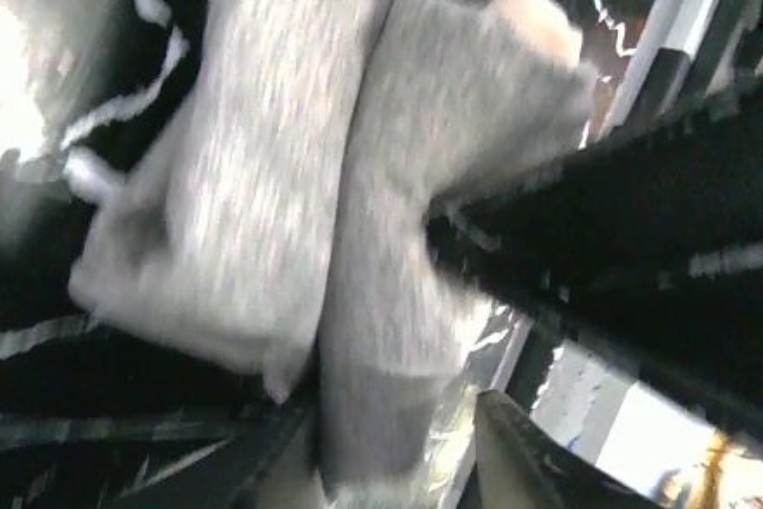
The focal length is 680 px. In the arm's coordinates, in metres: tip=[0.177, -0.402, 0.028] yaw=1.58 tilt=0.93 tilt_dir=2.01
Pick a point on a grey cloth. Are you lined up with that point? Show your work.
Grey cloth: at (364, 89)
Going straight down, the gripper lands at: (343, 373)
Offset right in the image ≈ -0.006 m, after correcting for the viewing angle (in raw pixels, the point is right of the landing spot)
Offset up in the image ≈ 0.067 m
Image right, in the arm's axes = (cos(yaw), sin(yaw)) = (cos(1.58), sin(1.58)) = (-0.009, 1.000)
Image up, in the arm's axes = (-sin(yaw), cos(yaw)) = (-1.000, -0.009)
Move = offset right × image right + offset up × image up = -0.006 × (-0.009, 1.000) + 0.067 × (-1.000, -0.009) = (-0.067, -0.007) m
Target = tip + move = (0.177, -0.402) + (-0.067, -0.007) = (0.110, -0.409) m
Distance to move = √((-0.067)² + (-0.007)²) = 0.067 m
Lined up (within 0.02 m)? 0.067 ≥ 0.02, so no
